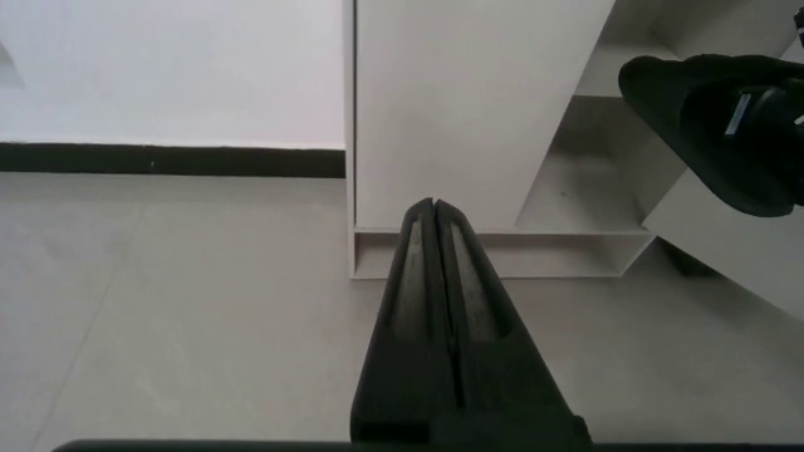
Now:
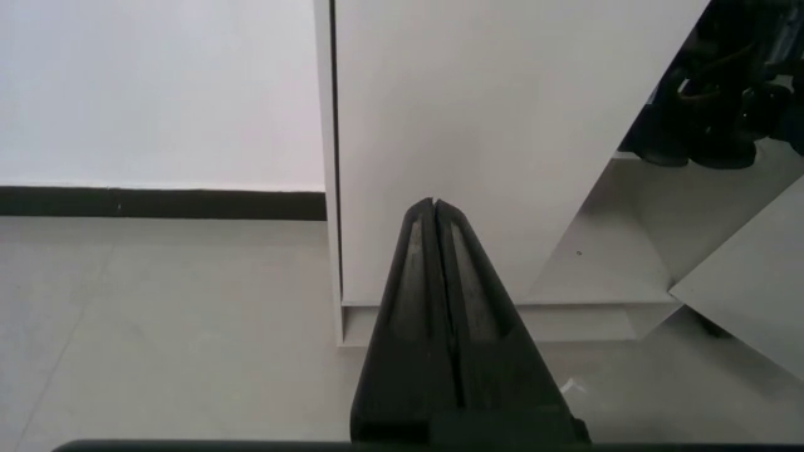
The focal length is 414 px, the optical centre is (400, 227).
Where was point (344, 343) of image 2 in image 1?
[356, 275]
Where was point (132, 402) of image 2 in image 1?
[174, 323]
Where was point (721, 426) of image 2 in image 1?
[689, 345]
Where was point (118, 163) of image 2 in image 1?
[155, 122]
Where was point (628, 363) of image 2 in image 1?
[608, 295]
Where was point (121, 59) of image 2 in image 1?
[164, 24]
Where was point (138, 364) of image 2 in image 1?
[178, 294]
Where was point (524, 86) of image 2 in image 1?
[505, 18]
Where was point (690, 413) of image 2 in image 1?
[662, 335]
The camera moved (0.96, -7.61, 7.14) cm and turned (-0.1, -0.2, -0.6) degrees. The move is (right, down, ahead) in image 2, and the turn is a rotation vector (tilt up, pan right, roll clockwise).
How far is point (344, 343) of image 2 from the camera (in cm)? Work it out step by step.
In image 1: (356, 275)
Lens distortion: small
Without the rotation = (356, 275) rotated by (0.1, 0.2, 0.6) degrees = (357, 274)
Parallax in y = 274 - 343 = -69 px
Pixels from centre = 274 - 227 = 47 px
Depth = (focal length · move down - pixels from centre · move ahead) / parallax = (414 · (-7.61) - 47 · 7.14) / (-69) = (-3150.54 - 335.58) / (-69) = -3486.12 / (-69) = 50.5 cm
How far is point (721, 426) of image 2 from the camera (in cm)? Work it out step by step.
In image 1: (689, 345)
Lens distortion: small
Without the rotation = (689, 345) rotated by (0.1, 0.2, 0.6) degrees = (690, 348)
Parallax in y = 348 - 426 = -78 px
Pixels from centre = 348 - 227 = 121 px
Depth = (focal length · move down - pixels from centre · move ahead) / parallax = (414 · (-7.61) - 121 · 7.14) / (-78) = (-3150.54 - 863.94) / (-78) = -4014.48 / (-78) = 51.5 cm
